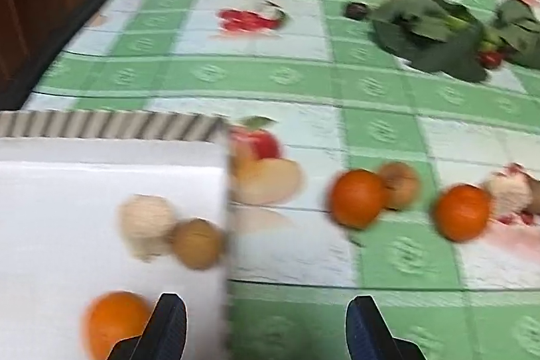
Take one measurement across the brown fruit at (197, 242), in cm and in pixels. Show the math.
Physical size ≈ 2.3 cm
Opposite edges: (179, 261), (215, 225)
Size in the image = sqrt((215 - 179)^2 + (261 - 225)^2) = 51 px
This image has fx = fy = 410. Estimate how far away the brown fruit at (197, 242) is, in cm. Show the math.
Depth = focal length * physical size / size in the image = 410 * 2.3 / 51 = 18.5 cm
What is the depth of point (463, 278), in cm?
19.8
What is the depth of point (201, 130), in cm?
21.7
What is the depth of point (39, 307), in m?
0.170
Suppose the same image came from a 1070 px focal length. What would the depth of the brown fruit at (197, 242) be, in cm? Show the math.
Depth = focal length * physical size / size in the image = 1070 * 2.3 / 51 = 48.3 cm
